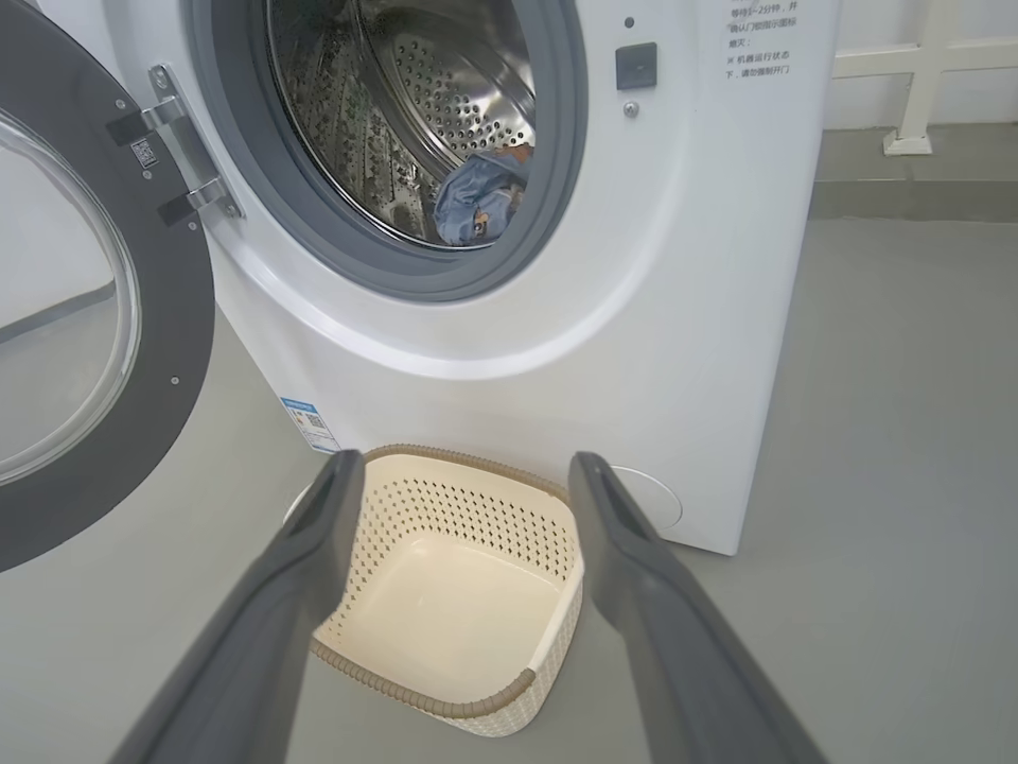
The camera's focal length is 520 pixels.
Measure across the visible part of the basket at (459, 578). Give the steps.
True size ≈ 22.1 cm
Edges: (421, 710), (494, 462)
Size in the image = √((494 − 421)² + (710 − 462)²) = 259 px
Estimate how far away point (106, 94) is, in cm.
40.6
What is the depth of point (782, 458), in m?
0.566
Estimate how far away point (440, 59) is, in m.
0.618
